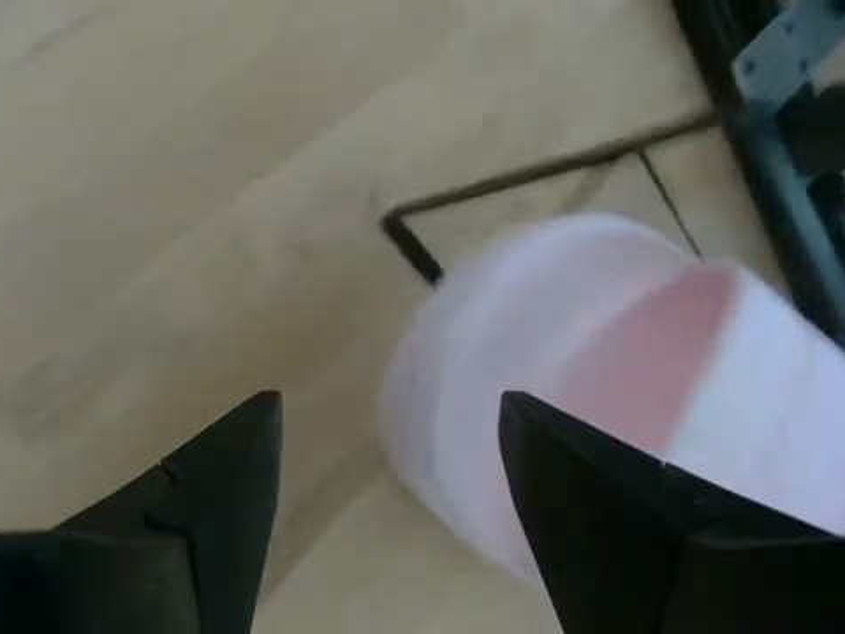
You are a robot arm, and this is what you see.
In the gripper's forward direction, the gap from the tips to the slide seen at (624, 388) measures 1.1 inches.
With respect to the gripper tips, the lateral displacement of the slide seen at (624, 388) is 2.3 inches to the right.
